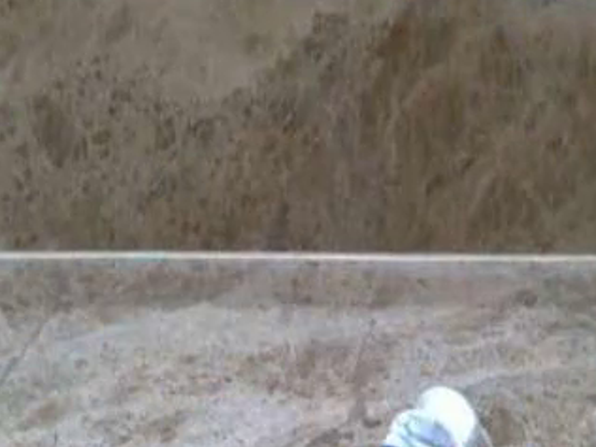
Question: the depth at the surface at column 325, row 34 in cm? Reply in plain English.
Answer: From where the picture was taken, the surface at column 325, row 34 is about 33.2 cm away.

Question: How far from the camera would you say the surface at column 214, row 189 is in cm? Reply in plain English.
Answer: The distance from the camera to the surface at column 214, row 189 comes out to 35.2 cm.

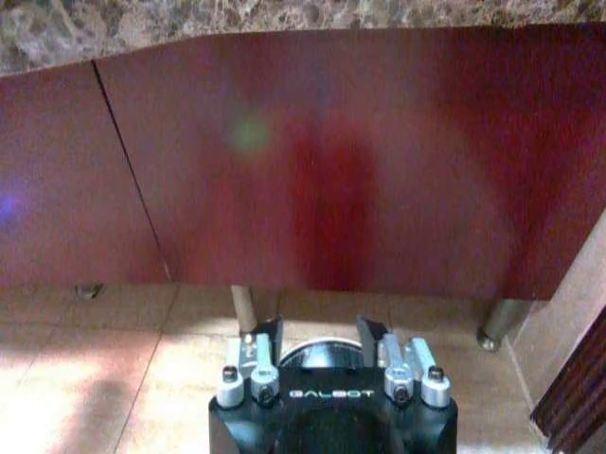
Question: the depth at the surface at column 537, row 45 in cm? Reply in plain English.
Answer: From where the picture was taken, the surface at column 537, row 45 is about 37.7 cm away.

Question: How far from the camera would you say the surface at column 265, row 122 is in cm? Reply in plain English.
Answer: The distance from the camera to the surface at column 265, row 122 comes out to 45.1 cm.

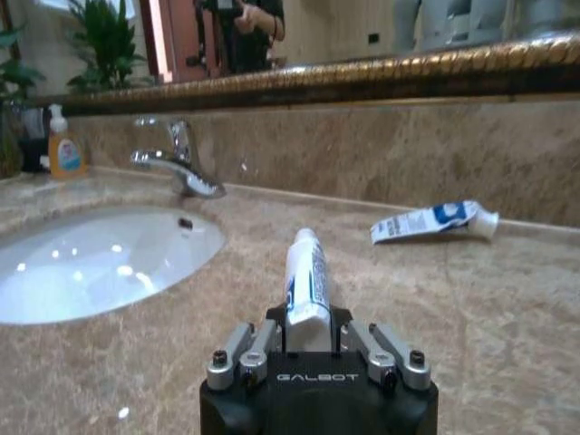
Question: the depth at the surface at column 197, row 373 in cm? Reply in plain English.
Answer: From where the picture was taken, the surface at column 197, row 373 is about 22.6 cm away.

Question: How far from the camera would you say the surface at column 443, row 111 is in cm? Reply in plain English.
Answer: The distance from the camera to the surface at column 443, row 111 comes out to 42.3 cm.

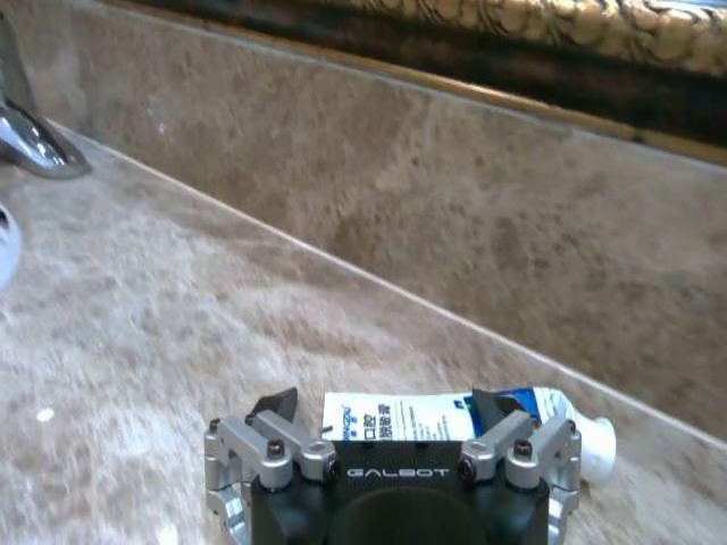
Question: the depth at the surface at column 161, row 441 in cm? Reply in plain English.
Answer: From where the picture was taken, the surface at column 161, row 441 is about 18.6 cm away.

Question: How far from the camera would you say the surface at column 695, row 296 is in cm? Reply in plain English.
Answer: The distance from the camera to the surface at column 695, row 296 comes out to 21.0 cm.

